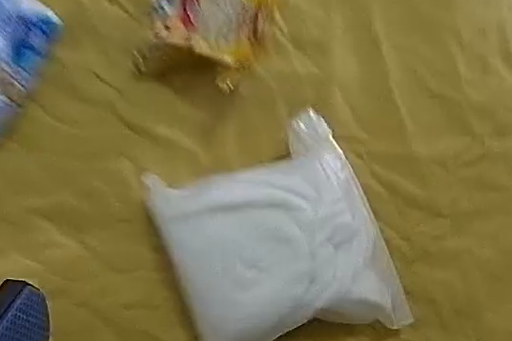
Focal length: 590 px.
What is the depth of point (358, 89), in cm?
34.8
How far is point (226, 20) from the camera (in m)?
0.33
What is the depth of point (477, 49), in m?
0.36
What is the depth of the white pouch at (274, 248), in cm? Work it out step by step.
Physical size ~ 10.5 cm
Edge pixels: (177, 284), (372, 213)
Apparent size = sqrt((372 - 177)**2 + (284 - 213)**2) = 208 px
Depth = focal length * physical size / apparent size = 590 * 10.5 / 208 = 29.8 cm
